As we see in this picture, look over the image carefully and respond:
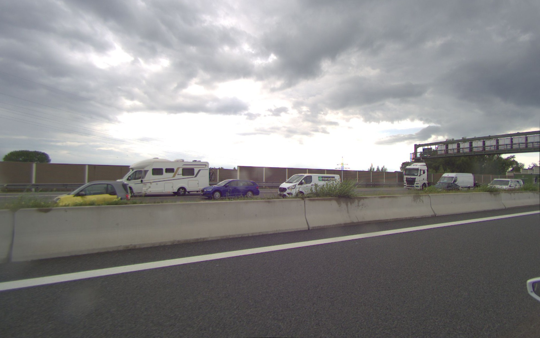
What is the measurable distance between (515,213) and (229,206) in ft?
37.2

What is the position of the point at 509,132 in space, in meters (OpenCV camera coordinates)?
(36.48, -5.69, 42.48)

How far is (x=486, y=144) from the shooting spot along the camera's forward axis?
4527 centimetres

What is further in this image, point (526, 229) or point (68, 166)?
point (68, 166)

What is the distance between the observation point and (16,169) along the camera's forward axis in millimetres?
30866

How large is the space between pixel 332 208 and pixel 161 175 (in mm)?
17463

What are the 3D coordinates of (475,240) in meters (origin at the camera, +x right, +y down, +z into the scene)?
(4.68, 1.53, 6.36)

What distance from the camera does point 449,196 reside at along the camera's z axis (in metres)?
11.5

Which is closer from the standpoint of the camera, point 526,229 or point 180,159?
point 526,229

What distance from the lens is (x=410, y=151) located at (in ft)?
184

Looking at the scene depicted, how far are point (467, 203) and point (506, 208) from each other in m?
2.17

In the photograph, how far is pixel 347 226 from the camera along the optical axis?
779 cm

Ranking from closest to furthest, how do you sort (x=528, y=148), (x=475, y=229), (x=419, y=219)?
(x=475, y=229), (x=419, y=219), (x=528, y=148)

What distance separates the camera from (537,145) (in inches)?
1547

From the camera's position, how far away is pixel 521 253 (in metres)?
5.38

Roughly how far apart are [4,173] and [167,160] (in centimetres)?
2230

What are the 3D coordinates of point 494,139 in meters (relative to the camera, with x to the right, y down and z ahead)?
(35.73, -4.81, 44.48)

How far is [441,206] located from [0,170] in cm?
4095

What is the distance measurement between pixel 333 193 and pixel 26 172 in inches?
1478

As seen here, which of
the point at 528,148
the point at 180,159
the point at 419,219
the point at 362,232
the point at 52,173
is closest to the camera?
the point at 362,232

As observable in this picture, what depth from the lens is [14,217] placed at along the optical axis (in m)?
4.57

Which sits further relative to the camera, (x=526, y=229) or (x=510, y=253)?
(x=526, y=229)

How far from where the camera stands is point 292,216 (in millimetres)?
7364
